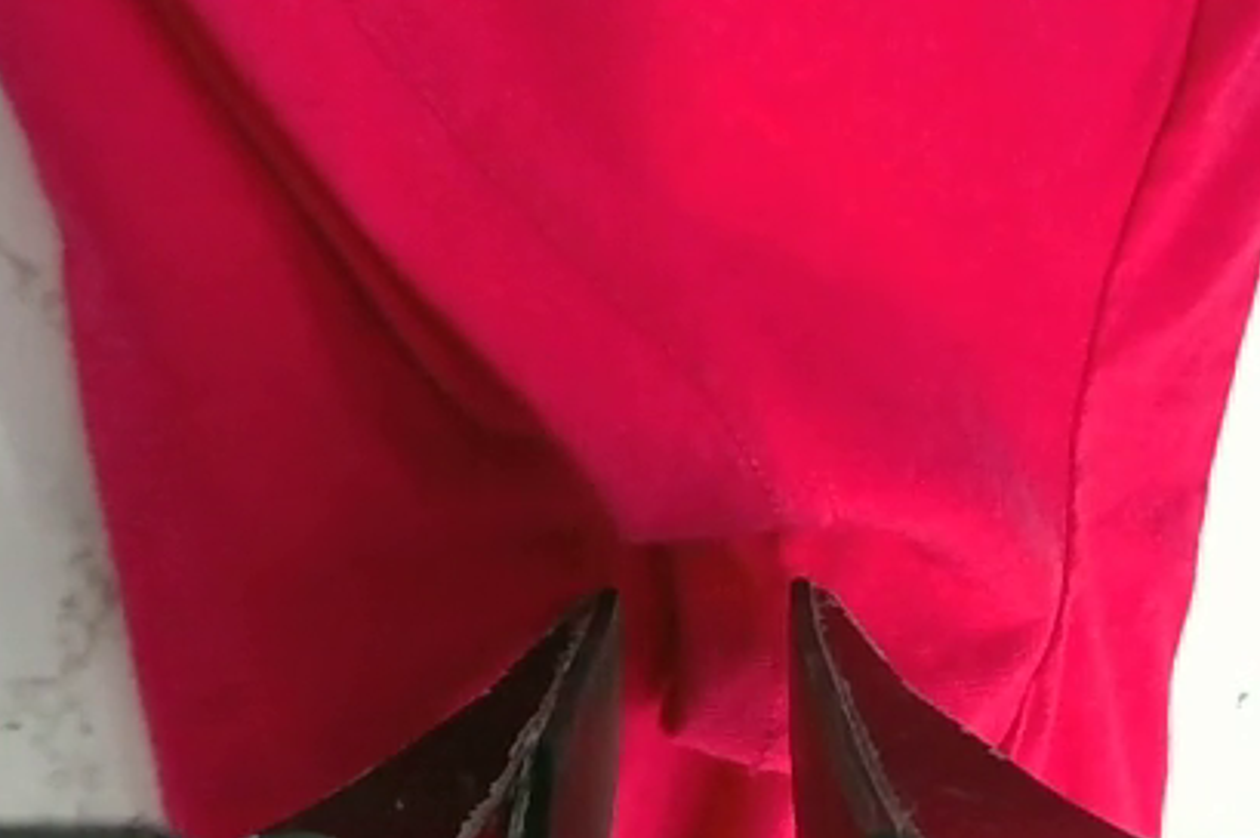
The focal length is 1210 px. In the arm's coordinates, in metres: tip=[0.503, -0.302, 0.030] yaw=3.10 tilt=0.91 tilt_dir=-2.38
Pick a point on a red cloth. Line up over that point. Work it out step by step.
Red cloth: at (682, 164)
Where the gripper would land: (680, 607)
Offset right in the picture ~ 0.004 m
Offset up in the picture ~ 0.054 m
Picture right, in the arm's axes = (cos(yaw), sin(yaw)) = (cos(3.10), sin(3.10)) = (-0.999, 0.042)
Picture up, in the arm's axes = (-sin(yaw), cos(yaw)) = (-0.042, -0.999)
Move = offset right * picture right + offset up * picture up = 0.004 * (-0.999, 0.042) + 0.054 * (-0.042, -0.999) = (-0.006, -0.054) m
New position = tip + move = (0.503, -0.302) + (-0.006, -0.054) = (0.497, -0.356) m
Distance to move = sqrt((-0.006)**2 + (-0.054)**2) = 0.054 m
Lined up to begin with (within 0.02 m)? 0.054 >= 0.02, so no
